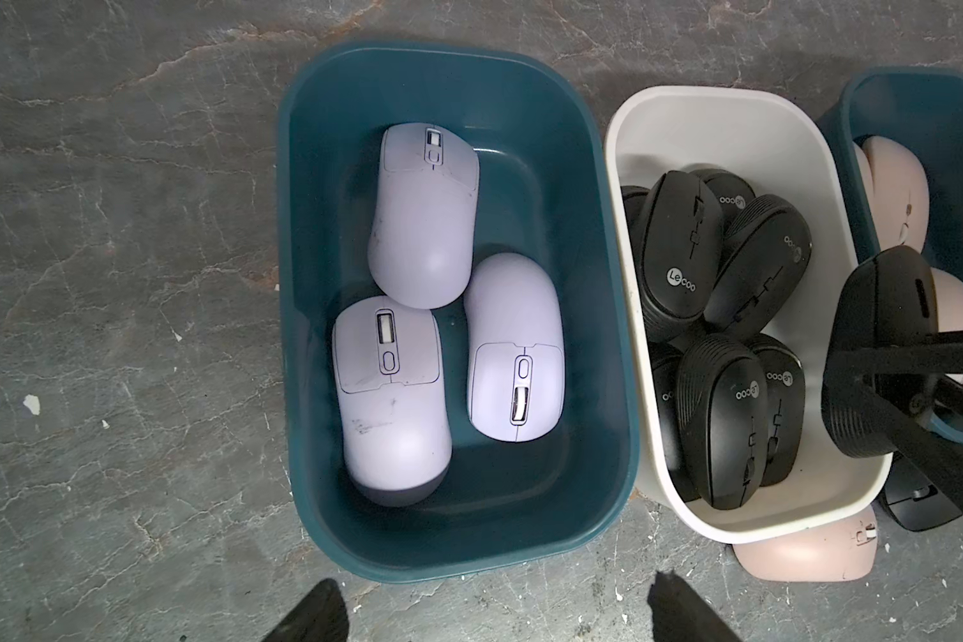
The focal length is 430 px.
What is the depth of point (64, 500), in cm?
21.7
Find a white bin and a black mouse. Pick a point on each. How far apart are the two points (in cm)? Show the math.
White bin: at (678, 129), depth ≈ 28.2 cm
Black mouse: at (720, 376), depth ≈ 23.6 cm
Gap in the image plane ≈ 15.1 cm
Depth gap = 28.2 - 23.6 = 4.6 cm
Straight-line distance = √(gap in the image plane² + depth gap²) = √(15.1² + 4.6²) = 15.8 cm
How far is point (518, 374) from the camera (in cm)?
24.0
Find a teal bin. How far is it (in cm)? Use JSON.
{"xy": [524, 501], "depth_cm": 25.9}
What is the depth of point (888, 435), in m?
0.192
